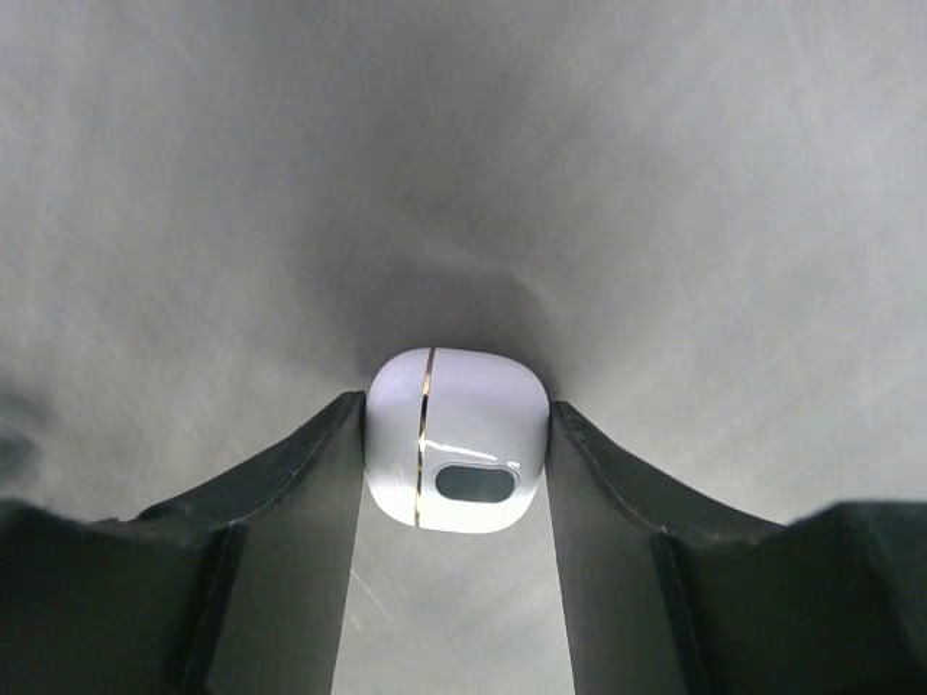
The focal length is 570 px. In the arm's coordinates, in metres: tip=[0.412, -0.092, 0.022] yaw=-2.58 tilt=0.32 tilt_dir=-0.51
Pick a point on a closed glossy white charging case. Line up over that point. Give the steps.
Closed glossy white charging case: pixel (456, 443)
Going straight down, the gripper lands at: (455, 415)
Gap right in the picture ≈ 0.004 m
Gap up in the picture ≈ 0.007 m, ignoring height (the point only appears below the landing spot because of the viewpoint)
Picture right, in the arm's axes = (cos(yaw), sin(yaw)) = (cos(-2.58), sin(-2.58)) = (-0.846, -0.533)
Picture up, in the arm's axes = (-sin(yaw), cos(yaw)) = (0.533, -0.846)
Move = gap right * picture right + gap up * picture up = 0.004 * (-0.846, -0.533) + 0.007 * (0.533, -0.846) = (0.000, -0.008) m
Goal = tip + move = (0.412, -0.092) + (0.000, -0.008) = (0.412, -0.100) m
Length of the move = sqrt(0.000^2 + (-0.008)^2) = 0.008 m
Lined up to begin with (within 0.02 m)? 0.008 < 0.02, so yes
